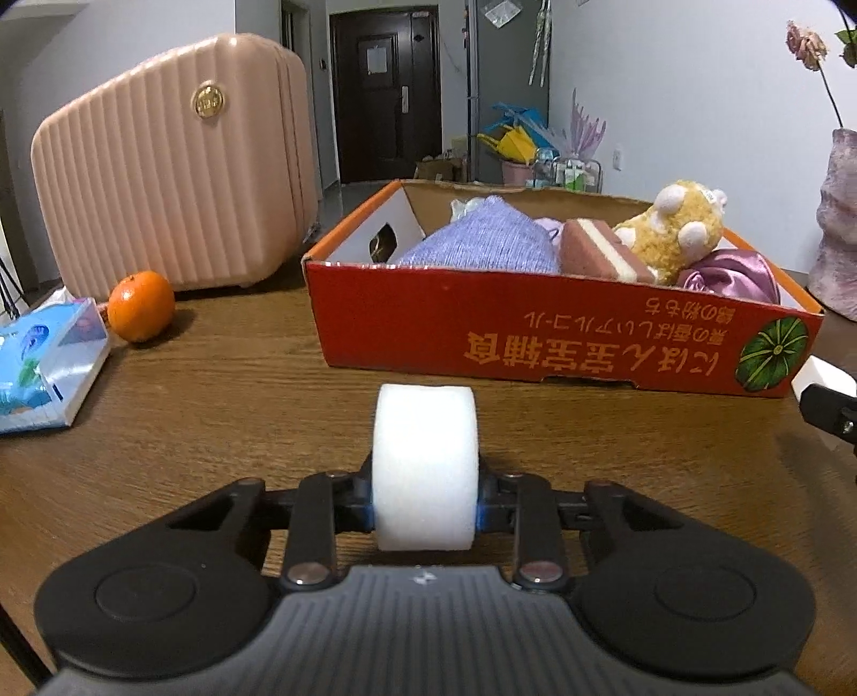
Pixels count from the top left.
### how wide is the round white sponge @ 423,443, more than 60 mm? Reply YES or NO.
NO

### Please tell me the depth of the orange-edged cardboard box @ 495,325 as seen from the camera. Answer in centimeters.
20.4 cm

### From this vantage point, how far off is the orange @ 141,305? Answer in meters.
0.257 m

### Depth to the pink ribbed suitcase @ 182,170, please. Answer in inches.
10.2 in

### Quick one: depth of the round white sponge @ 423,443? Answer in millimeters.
111 mm

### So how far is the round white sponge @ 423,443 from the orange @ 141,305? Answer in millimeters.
276 mm

